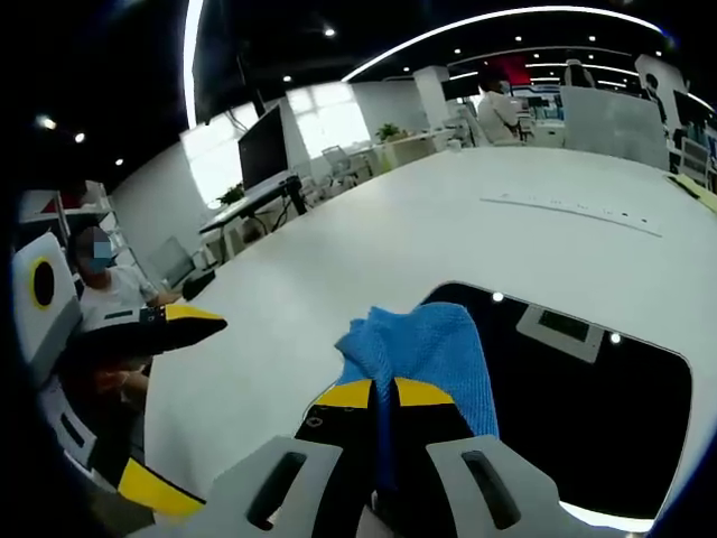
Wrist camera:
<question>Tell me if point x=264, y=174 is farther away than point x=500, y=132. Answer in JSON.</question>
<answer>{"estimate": false}</answer>
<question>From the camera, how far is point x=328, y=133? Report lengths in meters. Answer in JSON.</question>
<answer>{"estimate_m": 4.28}</answer>
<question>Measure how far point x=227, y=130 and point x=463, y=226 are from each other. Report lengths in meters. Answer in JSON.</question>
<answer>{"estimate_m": 4.69}</answer>
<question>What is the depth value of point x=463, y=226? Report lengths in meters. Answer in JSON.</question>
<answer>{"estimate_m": 0.28}</answer>
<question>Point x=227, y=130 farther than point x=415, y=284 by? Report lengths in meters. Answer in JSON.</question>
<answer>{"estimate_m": 2.88}</answer>
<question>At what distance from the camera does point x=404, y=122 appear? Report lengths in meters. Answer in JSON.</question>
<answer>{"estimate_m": 5.07}</answer>
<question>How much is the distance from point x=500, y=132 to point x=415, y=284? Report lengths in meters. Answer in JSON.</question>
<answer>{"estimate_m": 1.90}</answer>
